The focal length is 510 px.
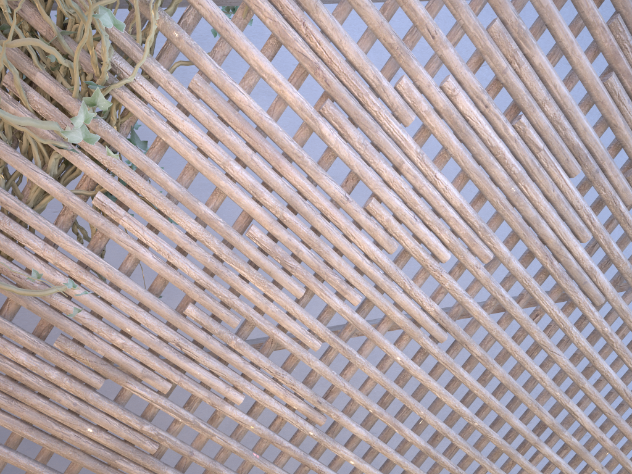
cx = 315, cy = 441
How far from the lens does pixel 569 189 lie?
1.37m

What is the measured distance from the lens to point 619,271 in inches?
60.4

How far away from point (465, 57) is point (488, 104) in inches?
56.2

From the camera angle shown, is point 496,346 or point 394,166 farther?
point 496,346

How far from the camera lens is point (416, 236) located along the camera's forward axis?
1.32 meters

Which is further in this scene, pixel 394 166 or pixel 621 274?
pixel 621 274

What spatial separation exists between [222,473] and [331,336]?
48 centimetres

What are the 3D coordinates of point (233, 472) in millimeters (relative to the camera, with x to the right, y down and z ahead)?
(-232, 88, 1430)

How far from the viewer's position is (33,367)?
1177mm

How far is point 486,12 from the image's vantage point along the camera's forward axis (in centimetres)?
224

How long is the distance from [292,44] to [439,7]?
39 centimetres

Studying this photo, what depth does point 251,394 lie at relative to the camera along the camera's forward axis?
1.35 meters

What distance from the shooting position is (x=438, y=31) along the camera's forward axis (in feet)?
3.74

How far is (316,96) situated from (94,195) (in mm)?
1596

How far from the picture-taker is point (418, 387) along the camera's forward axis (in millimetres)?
1566

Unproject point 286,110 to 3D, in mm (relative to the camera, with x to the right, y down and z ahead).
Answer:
(-131, -1472, 2263)

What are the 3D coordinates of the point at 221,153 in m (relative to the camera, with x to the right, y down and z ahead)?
(-0.21, -0.63, 1.12)

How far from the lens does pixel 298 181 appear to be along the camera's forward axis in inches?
46.5

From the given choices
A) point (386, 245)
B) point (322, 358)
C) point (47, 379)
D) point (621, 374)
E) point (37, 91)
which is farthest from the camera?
point (621, 374)

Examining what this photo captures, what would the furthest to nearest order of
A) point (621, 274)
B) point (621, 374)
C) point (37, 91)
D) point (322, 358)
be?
point (621, 374), point (621, 274), point (322, 358), point (37, 91)

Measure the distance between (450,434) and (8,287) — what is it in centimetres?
122

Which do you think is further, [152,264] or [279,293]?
[279,293]

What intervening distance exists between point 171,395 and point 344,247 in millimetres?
1672
